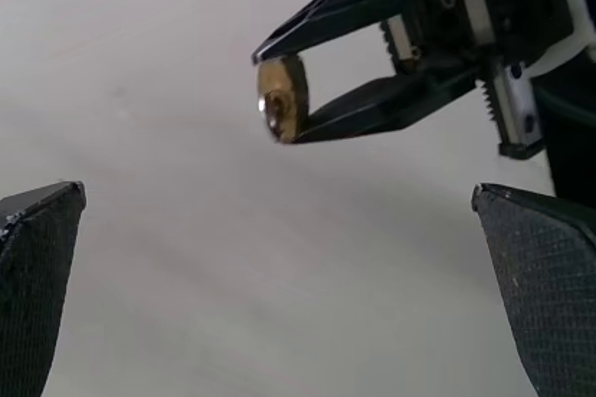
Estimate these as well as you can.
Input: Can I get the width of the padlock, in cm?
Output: 1.5 centimeters
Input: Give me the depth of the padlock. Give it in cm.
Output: 16.8 centimeters
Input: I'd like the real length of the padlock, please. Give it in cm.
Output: 2.6 centimeters
